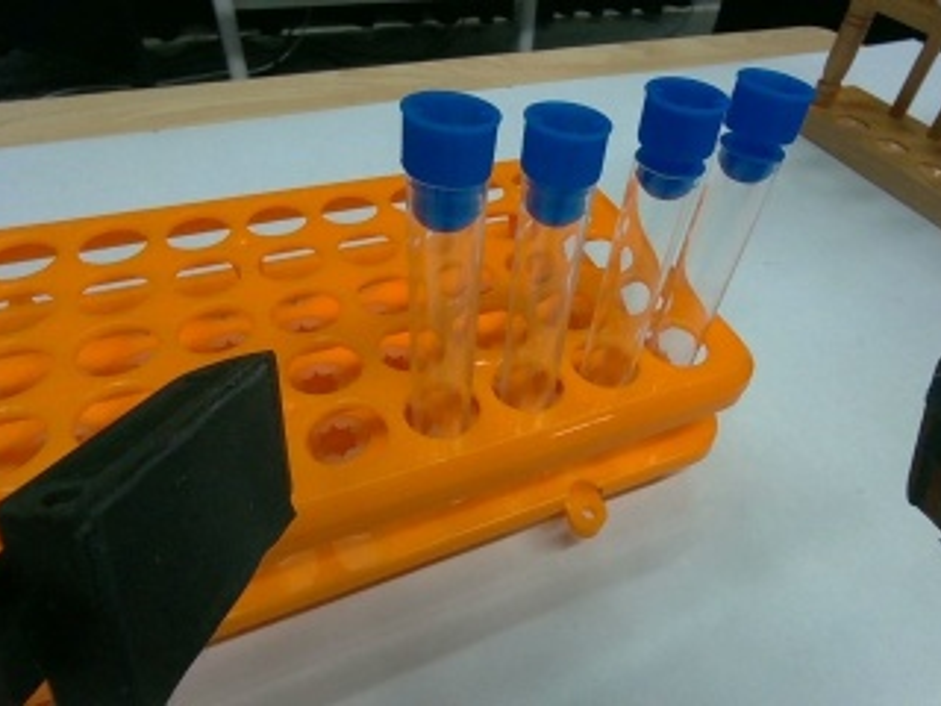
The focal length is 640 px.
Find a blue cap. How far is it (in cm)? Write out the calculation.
Location: (566, 125)
Edges: (559, 225), (568, 105)
Apparent size = sqrt((568 - 559)**2 + (225 - 105)**2) = 120 px
Actual size ~ 2.2 cm
Depth = focal length * actual size / apparent size = 640 * 2.2 / 120 = 11.7 cm
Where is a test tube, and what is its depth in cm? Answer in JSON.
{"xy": [448, 119], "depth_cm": 10.3}
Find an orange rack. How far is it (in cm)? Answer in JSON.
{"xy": [72, 310], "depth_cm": 16.3}
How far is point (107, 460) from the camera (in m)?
0.060
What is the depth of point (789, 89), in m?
0.128
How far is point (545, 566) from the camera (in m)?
0.179
